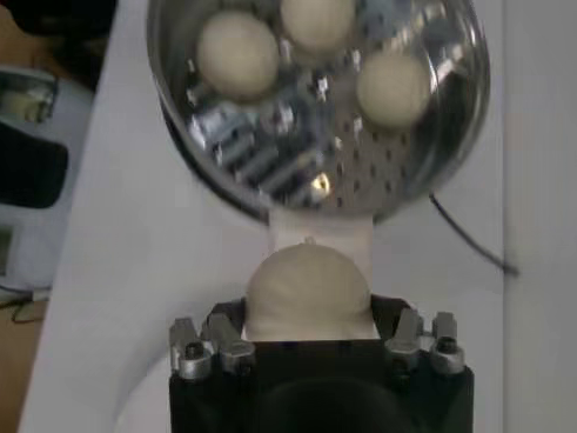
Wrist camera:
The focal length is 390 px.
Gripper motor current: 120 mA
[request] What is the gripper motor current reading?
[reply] The gripper motor current is 120 mA.
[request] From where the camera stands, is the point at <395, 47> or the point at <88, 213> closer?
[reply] point at <395, 47>
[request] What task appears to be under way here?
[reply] The gripper seems to be moving bun-like items into or out of a metal steamer pan.
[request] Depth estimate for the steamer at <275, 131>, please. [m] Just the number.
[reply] 0.380
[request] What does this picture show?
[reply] A robot gripper holds a pale, rounded bun-like item above a white table, next to a shiny metal steamer pan with holes that has three similar items in it.
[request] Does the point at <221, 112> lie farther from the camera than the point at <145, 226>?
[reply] no
